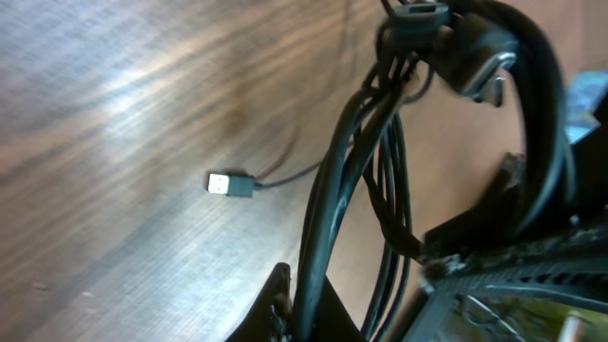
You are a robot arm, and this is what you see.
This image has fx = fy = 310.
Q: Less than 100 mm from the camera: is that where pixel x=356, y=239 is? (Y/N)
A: N.
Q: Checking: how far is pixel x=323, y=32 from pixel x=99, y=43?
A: 151 mm.
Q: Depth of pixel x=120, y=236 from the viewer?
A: 173 mm.
